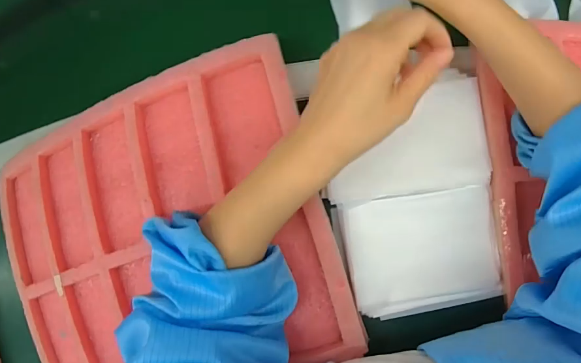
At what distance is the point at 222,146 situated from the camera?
0.407 metres

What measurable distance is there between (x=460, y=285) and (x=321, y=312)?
0.142m

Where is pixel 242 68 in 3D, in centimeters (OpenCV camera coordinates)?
(-5.3, -11.1, 39.4)

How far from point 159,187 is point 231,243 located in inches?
6.13

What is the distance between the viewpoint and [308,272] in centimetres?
38.3

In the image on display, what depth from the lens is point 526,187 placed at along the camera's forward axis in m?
0.346

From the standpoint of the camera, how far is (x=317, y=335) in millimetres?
373

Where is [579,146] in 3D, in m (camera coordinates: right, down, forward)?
(0.206, -0.028, 0.234)

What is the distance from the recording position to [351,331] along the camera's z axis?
355 mm

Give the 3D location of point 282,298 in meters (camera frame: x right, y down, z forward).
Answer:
(-0.011, 0.101, 0.343)

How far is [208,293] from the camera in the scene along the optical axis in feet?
0.974

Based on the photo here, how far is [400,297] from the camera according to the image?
375 millimetres

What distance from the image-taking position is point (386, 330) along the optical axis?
38.3 centimetres

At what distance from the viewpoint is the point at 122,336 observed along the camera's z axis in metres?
0.300
